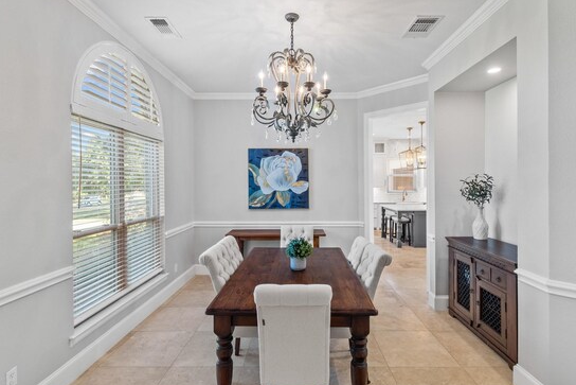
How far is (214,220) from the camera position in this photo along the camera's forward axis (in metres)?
5.04

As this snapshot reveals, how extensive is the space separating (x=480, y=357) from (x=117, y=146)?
3.79 m

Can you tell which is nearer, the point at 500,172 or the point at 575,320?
the point at 575,320

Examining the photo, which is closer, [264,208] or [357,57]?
[357,57]

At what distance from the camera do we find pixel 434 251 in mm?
3594

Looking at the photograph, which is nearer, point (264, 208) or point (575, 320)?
point (575, 320)

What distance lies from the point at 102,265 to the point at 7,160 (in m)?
1.27

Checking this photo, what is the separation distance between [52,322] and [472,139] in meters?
4.26

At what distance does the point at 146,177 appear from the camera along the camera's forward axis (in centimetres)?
357

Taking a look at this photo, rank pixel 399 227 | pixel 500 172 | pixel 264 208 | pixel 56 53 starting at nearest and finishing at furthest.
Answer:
pixel 56 53, pixel 500 172, pixel 264 208, pixel 399 227

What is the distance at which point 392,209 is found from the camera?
23.8 feet

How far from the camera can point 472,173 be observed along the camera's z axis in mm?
3467

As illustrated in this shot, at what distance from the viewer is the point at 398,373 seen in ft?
7.97

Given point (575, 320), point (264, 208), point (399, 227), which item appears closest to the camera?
point (575, 320)

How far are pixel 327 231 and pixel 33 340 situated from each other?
374cm

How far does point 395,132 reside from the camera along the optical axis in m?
8.45

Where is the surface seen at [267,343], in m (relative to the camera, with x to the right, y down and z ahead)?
(-0.12, 0.87, 1.82)

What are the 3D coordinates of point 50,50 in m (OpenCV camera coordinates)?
(-1.67, -1.00, 2.16)

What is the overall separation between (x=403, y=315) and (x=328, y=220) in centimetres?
189

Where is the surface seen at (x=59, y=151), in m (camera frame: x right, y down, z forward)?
(-1.66, -0.30, 2.26)

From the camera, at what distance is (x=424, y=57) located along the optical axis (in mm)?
3414

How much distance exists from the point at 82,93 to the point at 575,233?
3618 mm

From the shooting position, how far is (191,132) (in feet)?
15.9
